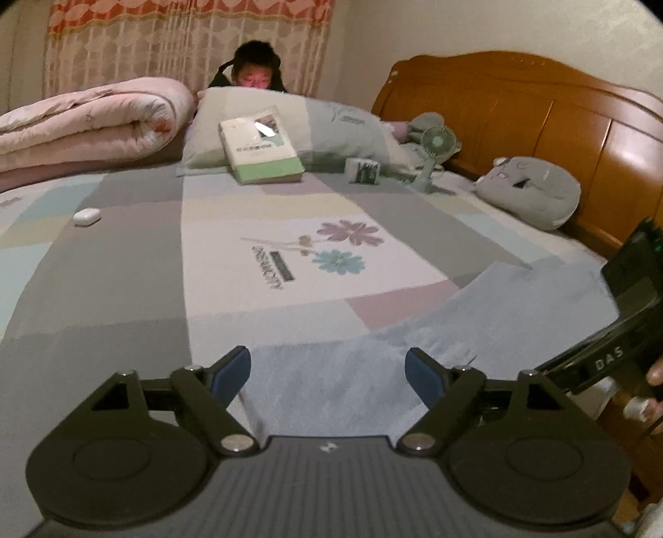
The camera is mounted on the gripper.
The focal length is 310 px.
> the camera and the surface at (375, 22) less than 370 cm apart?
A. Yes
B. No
A. Yes
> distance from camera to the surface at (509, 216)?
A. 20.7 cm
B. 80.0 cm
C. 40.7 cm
B. 80.0 cm
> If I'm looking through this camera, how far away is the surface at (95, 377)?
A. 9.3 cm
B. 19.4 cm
B. 19.4 cm
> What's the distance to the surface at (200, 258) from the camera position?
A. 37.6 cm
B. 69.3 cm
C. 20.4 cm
A. 37.6 cm
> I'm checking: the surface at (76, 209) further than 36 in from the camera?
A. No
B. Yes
A. No
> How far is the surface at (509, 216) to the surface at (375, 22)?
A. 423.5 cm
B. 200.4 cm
B. 200.4 cm
